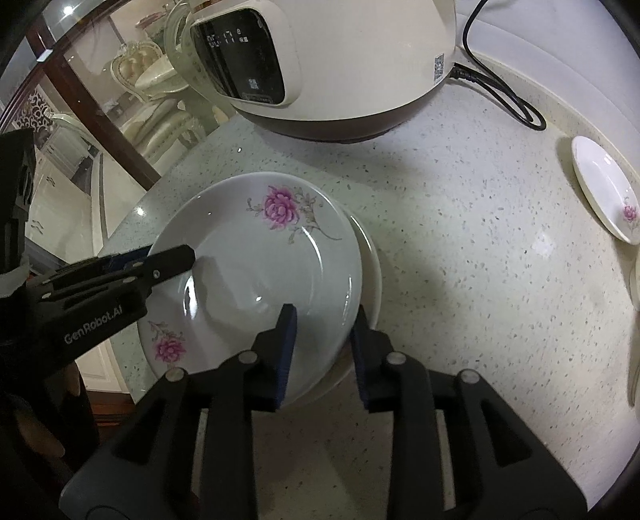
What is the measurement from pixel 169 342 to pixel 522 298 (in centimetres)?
23.6

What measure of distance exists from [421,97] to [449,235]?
0.120m

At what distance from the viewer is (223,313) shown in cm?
14.8

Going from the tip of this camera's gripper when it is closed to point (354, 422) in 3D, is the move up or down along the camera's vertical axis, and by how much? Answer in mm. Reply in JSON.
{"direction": "down", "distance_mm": 62}

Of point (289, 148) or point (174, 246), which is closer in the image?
point (174, 246)

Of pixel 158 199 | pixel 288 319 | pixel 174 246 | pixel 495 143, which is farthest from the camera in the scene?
pixel 158 199

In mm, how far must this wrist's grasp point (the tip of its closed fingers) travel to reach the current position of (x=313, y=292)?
17

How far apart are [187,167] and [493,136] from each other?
13.03 inches

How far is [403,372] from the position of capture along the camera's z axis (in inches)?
2.61

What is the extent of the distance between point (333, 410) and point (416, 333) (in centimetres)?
6.8

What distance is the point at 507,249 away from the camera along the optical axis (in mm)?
142

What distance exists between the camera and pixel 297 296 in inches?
5.47

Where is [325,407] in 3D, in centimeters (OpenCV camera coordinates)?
(0.1, 9.1, 12.4)

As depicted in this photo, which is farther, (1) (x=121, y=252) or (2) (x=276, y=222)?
(1) (x=121, y=252)

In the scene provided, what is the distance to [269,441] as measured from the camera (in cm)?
11.8

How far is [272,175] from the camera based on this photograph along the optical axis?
14.5 cm

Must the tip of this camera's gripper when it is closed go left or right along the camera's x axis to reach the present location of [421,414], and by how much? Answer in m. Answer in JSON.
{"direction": "right", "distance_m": 0.024}

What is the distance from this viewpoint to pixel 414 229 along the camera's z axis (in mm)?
161

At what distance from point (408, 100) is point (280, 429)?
0.829 feet

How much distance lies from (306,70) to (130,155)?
41.9cm

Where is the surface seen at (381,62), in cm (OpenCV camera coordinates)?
(3.9, -12.8, 12.6)

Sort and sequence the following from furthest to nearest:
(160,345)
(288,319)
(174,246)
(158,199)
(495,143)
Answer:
(158,199)
(495,143)
(174,246)
(160,345)
(288,319)

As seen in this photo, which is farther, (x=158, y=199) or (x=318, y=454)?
(x=158, y=199)

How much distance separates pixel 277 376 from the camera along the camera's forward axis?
0.069 m

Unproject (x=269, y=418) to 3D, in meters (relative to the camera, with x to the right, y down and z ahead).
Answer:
(-0.033, 0.103, 0.125)

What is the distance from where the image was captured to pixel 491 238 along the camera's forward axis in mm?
148

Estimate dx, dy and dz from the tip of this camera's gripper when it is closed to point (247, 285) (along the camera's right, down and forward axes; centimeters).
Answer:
(-5.0, -1.6, 2.2)
